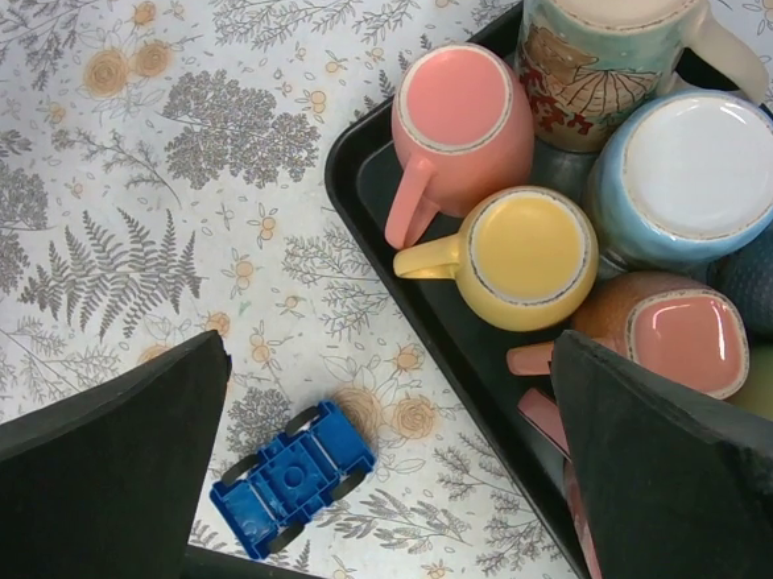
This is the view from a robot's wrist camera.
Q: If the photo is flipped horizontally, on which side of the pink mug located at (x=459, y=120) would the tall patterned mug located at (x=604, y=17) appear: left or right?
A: Left.
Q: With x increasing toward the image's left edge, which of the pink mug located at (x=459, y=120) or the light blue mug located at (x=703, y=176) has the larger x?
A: The pink mug.
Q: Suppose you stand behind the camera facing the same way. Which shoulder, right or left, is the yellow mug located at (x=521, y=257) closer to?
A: Right.
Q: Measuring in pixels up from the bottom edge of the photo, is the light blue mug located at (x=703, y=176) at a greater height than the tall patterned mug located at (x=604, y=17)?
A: No.
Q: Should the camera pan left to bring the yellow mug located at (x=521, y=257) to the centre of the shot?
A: No.
